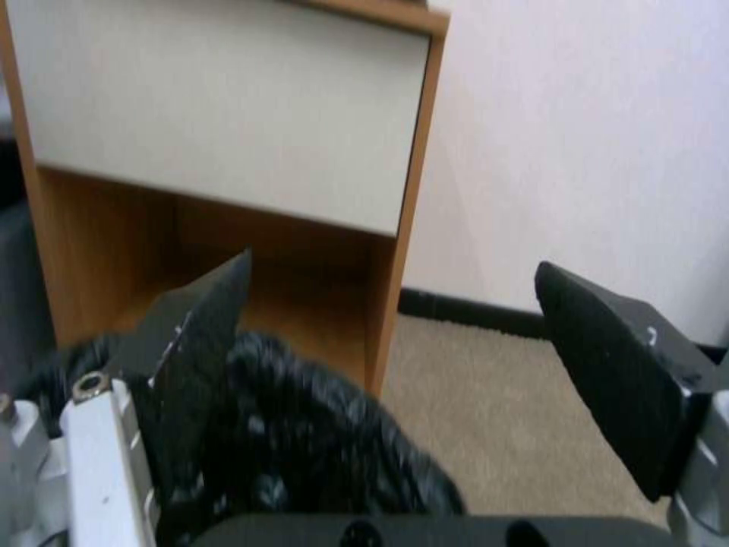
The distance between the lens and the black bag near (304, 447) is 0.24 m.
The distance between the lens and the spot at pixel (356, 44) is 0.31 m.
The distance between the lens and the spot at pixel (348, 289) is 0.71 m.
